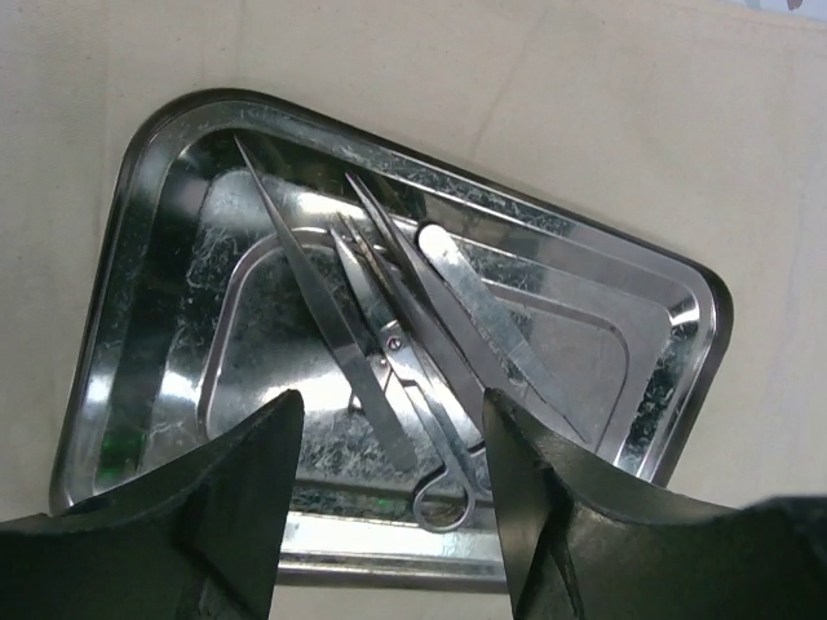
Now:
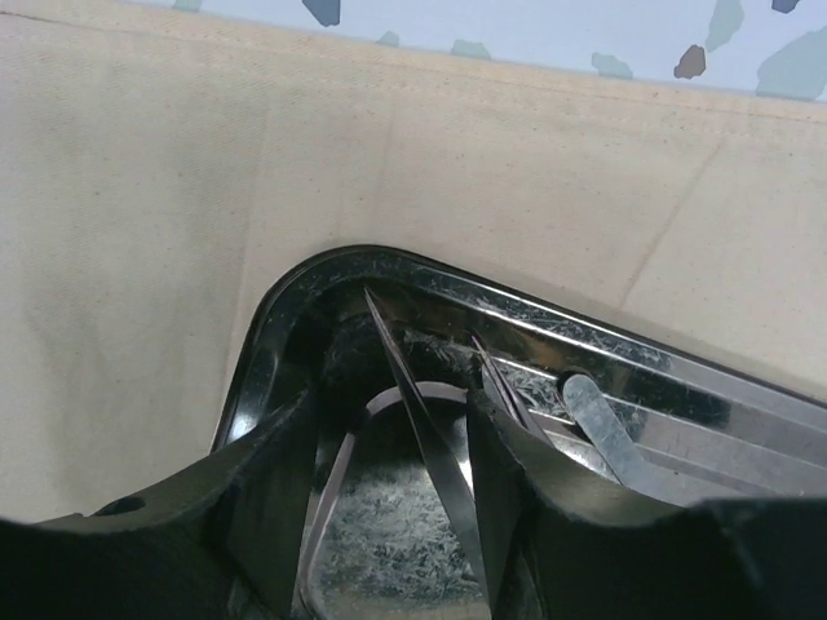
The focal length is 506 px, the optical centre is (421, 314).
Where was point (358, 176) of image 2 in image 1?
[218, 25]
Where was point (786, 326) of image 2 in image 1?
[606, 175]
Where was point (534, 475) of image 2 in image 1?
on the gripper
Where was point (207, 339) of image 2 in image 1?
[75, 191]
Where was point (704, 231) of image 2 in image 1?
[538, 90]
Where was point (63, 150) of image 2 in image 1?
out of view
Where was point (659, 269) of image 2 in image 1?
[502, 124]
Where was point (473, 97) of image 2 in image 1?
out of view
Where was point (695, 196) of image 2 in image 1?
[529, 58]
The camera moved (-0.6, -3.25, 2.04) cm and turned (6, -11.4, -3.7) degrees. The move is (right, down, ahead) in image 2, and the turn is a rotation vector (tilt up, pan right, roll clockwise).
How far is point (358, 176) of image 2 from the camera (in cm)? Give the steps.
Match in image 1: (218, 25)
Lens distortion: small
Without the rotation = (218, 25) rotated by (-6, 11.4, 3.7) degrees = (350, 96)
Disparity in y = 96 - 176 = -80 px
Pixels from centre = 96 - 314 = -218 px
Depth = (focal length × move down - pixels from centre × move ahead) / disparity = (506 × (-3.25) - (-218) × 2.04) / (-80) = (-1644.5 - (-444.72)) / (-80) = -1199.78 / (-80) = 15.0 cm
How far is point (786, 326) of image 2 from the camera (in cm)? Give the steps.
Match in image 1: (606, 175)
Lens distortion: small
Without the rotation = (606, 175) rotated by (-6, 11.4, 3.7) degrees = (733, 236)
Disparity in y = 236 - 326 = -90 px
Pixels from centre = 236 - 314 = -78 px
Depth = (focal length × move down - pixels from centre × move ahead) / disparity = (506 × (-3.25) - (-78) × 2.04) / (-90) = (-1644.5 - (-159.12)) / (-90) = -1485.38 / (-90) = 16.5 cm
